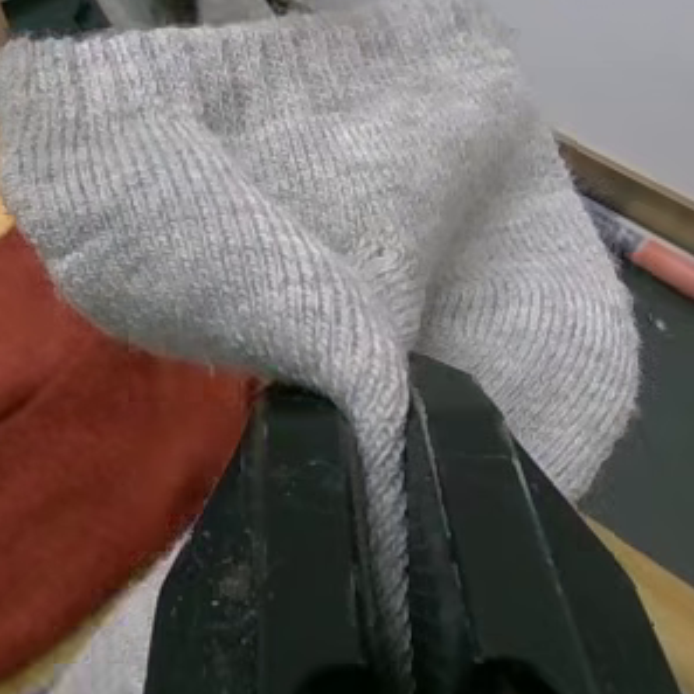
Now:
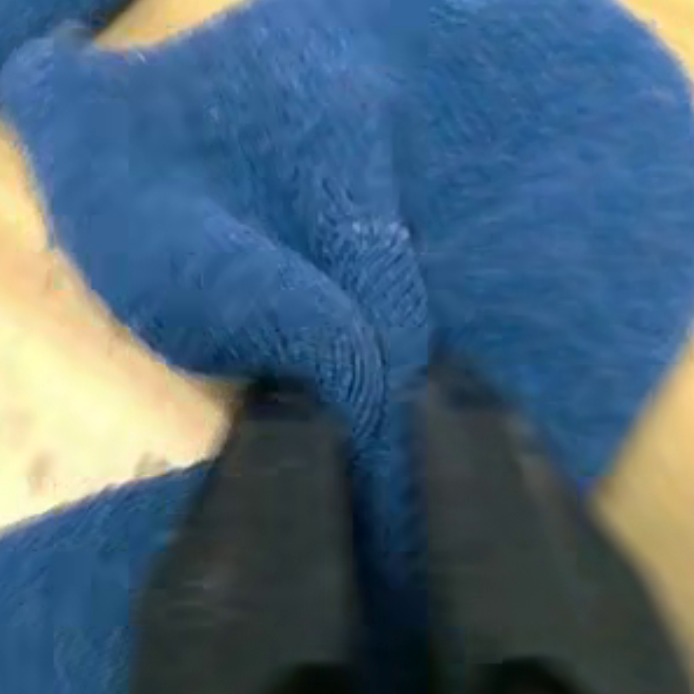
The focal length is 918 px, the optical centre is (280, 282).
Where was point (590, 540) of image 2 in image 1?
on the gripper
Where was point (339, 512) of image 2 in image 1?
on the gripper
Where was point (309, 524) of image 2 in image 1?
on the gripper
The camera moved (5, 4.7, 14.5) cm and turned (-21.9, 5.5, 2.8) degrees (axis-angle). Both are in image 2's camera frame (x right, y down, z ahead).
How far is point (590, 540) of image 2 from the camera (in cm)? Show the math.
Match in image 1: it moves with the camera, so can't triangulate
Estimated depth ~ 7.1 cm
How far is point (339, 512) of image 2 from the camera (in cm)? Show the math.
Match in image 1: it moves with the camera, so can't triangulate
Estimated depth ~ 7.1 cm
